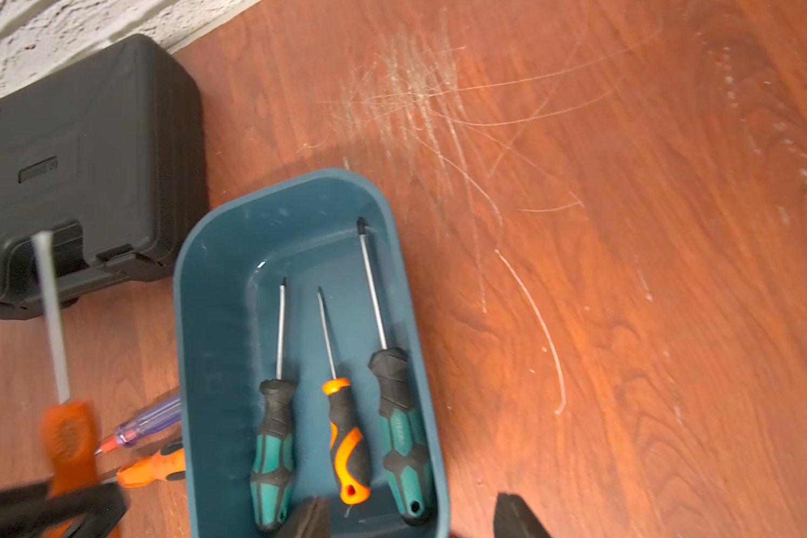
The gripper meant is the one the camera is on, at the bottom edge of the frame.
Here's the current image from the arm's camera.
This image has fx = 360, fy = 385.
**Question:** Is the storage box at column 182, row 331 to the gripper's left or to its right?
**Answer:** For the storage box at column 182, row 331, it's left.

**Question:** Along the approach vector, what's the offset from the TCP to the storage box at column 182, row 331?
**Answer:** Approximately 6.1 in.

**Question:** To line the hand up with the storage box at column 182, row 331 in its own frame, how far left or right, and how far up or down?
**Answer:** The gripper should go 6.5 in to the left and 1.3 in down.

